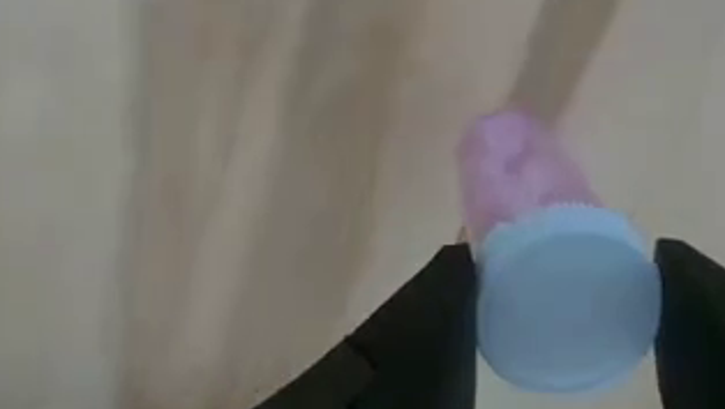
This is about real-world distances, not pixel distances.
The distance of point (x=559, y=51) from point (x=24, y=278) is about 5 inches.
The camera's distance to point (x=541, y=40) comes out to 6 inches.
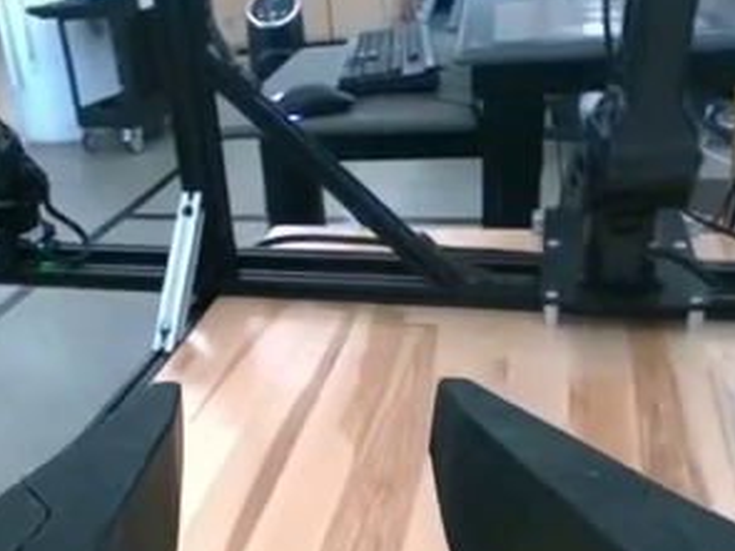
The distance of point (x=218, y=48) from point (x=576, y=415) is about 16 inches.
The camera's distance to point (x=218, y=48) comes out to 27 inches.
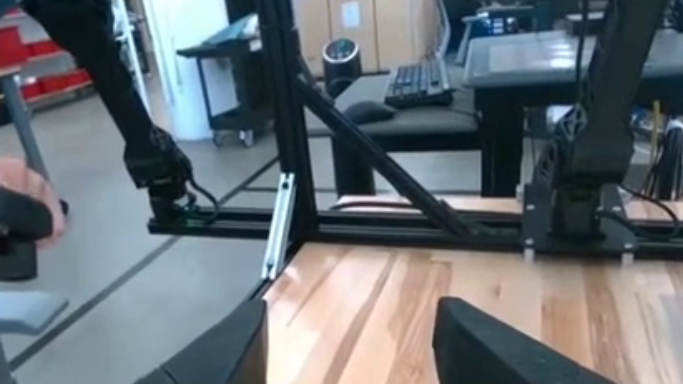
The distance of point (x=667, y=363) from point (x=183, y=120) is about 171 inches.
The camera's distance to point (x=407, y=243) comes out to 29 inches.
